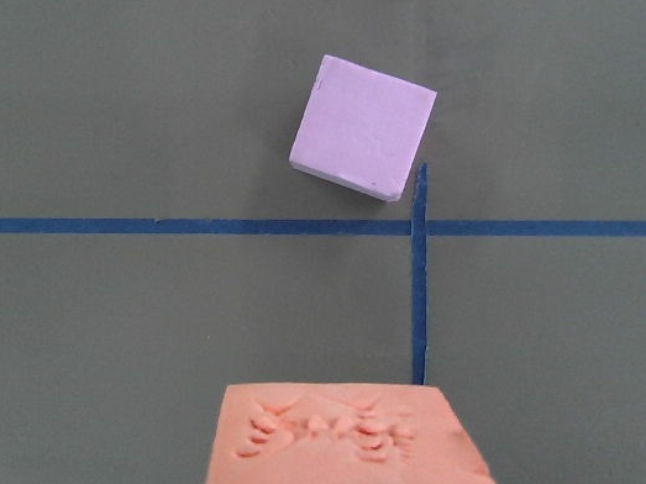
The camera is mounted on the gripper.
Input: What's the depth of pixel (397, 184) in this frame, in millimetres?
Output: Roughly 299 millimetres from the viewpoint.
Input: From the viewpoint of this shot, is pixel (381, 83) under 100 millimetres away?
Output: Nope.
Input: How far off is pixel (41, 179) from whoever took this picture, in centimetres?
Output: The depth is 35.7 centimetres.
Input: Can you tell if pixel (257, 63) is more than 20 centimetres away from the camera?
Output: Yep.
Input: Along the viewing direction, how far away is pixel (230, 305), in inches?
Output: Somewhere near 14.3 inches.
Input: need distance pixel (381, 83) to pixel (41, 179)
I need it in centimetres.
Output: approx 22.1 centimetres
